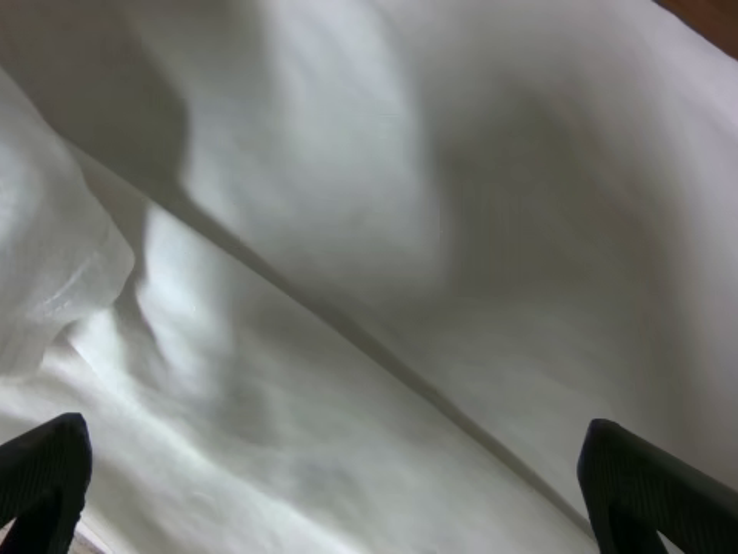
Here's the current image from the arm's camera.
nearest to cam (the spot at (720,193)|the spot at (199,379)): spot at (199,379)
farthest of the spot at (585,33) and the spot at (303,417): spot at (585,33)
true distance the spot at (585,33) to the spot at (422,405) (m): 0.16
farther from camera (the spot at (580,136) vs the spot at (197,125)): spot at (580,136)
